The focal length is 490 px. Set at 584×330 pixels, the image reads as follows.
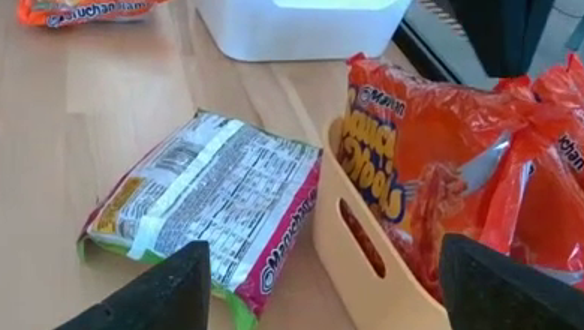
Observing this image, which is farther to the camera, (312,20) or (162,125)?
(312,20)

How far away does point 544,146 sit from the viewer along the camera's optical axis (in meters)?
0.191

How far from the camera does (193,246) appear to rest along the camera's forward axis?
0.103 metres

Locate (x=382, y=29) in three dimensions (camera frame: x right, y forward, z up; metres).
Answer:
(0.087, 0.478, 0.130)

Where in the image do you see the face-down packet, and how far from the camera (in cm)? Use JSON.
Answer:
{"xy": [211, 209], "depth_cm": 26.2}

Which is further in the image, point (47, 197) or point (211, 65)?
point (211, 65)

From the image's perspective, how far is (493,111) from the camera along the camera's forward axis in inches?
7.71

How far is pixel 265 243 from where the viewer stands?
10.03 inches

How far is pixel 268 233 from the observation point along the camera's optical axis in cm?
25.9

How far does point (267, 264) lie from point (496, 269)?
0.174 metres

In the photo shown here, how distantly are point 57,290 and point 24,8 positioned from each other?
27.8 centimetres

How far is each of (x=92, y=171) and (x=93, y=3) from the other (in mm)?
186

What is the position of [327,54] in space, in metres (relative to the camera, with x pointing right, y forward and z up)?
(0.033, 0.474, 0.106)

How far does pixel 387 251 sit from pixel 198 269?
13.9 cm

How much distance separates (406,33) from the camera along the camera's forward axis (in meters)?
0.533

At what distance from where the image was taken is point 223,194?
273 mm

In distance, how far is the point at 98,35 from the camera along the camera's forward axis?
42.8 cm

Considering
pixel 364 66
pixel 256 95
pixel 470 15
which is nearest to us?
pixel 470 15
